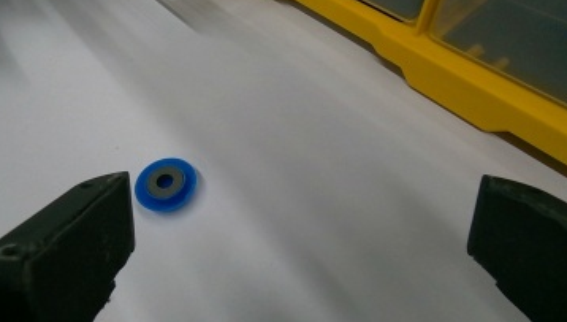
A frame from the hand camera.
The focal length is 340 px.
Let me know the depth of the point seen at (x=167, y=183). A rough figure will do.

0.16 metres or so.

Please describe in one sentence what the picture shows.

The picture shows a round blue object with a grey ring at its centre resting on a white surface, with two dark gripper fingers at the lower edges and part of a yellow-framed item with clear panels at the upper right.

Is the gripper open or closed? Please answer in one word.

Open

